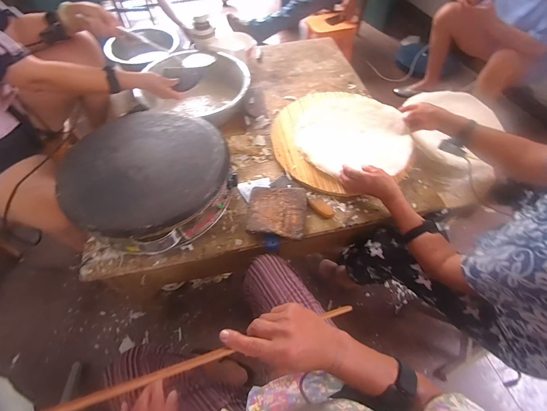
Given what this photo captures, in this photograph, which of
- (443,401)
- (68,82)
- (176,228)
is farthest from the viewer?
(68,82)

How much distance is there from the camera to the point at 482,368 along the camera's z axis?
0.926 m

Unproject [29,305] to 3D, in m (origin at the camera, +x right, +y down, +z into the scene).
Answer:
(-0.993, 0.408, 1.112)

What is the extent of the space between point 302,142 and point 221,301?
2.266 feet

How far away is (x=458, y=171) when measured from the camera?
861 mm

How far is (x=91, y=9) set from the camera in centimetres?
73.7

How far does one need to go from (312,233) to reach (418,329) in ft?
2.151

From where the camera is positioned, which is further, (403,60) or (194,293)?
(403,60)

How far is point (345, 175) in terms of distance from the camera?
733 mm

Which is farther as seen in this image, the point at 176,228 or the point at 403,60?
the point at 403,60

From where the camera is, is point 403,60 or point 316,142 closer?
point 316,142

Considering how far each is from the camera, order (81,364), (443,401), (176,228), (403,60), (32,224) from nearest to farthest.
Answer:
1. (443,401)
2. (176,228)
3. (32,224)
4. (81,364)
5. (403,60)

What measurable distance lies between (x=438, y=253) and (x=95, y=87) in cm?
99.3

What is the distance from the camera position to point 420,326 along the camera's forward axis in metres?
1.011

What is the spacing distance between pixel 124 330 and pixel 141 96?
0.870 metres

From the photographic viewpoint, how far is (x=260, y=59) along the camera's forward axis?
1.152 meters

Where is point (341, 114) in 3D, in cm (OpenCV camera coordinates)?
(23.1, -30.8, 92.6)

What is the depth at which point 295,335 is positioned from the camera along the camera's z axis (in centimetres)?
33.8

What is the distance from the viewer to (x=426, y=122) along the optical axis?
85.2 centimetres

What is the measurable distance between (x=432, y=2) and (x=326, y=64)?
1.388 m

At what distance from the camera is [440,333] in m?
0.986

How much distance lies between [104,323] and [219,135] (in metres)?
0.916

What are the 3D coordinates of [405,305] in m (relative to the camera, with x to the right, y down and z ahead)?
(0.507, 0.385, 1.050)
